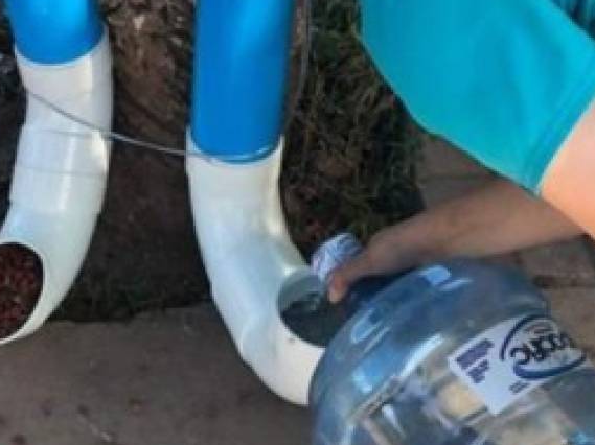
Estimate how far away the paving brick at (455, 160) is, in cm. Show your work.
Opposite edges: (421, 169), (489, 172)
Actual size ≈ 13.6 cm
Size in pixels = √((489 − 421)² + (172 − 169)²) = 68 px
Focal length ≈ 1590 px
Depth = focal length × actual size ÷ size in pixels = 1590 × 13.6 ÷ 68 = 318.0 cm
